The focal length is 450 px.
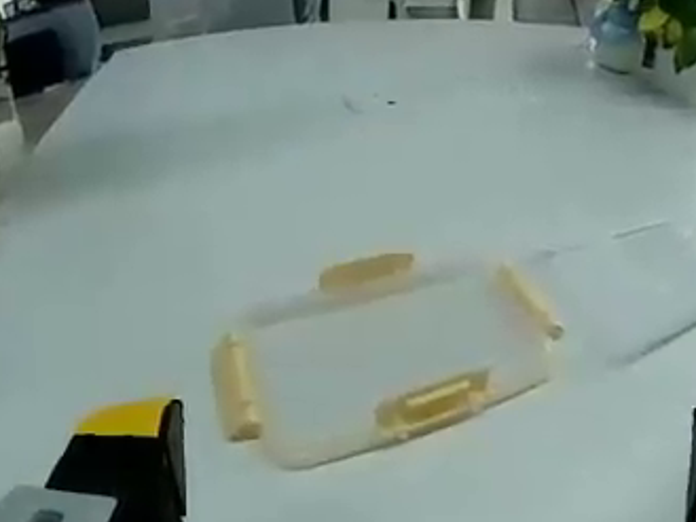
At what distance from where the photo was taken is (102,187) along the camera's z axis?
1.392 feet

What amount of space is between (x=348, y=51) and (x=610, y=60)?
0.551 m

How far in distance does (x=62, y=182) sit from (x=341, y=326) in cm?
38.4

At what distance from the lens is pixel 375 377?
252 millimetres

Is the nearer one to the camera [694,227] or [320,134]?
[694,227]

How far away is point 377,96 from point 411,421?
489mm

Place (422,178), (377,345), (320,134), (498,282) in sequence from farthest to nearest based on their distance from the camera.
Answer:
(320,134), (422,178), (498,282), (377,345)

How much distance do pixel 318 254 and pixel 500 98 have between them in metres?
0.422

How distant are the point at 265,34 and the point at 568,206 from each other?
0.834 metres

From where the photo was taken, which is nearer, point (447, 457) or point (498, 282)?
point (447, 457)

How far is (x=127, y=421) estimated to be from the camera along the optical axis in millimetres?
98

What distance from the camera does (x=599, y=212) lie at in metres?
0.367

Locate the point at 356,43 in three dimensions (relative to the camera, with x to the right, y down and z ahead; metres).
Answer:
(0.003, -0.441, 0.842)

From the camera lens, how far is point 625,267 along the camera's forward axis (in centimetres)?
30.7

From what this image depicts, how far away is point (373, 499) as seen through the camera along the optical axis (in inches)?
7.71

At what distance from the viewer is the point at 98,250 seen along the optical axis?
1.131 feet

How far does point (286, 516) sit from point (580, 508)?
0.142 metres

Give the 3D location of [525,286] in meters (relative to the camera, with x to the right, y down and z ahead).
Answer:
(0.118, 0.019, 0.285)

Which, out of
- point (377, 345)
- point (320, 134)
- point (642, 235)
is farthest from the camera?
point (320, 134)

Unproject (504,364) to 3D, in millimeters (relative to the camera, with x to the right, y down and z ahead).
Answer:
(90, 64, 251)

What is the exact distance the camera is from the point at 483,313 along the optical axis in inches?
11.16

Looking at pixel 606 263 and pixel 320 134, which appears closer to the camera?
pixel 606 263

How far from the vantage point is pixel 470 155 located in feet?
1.490
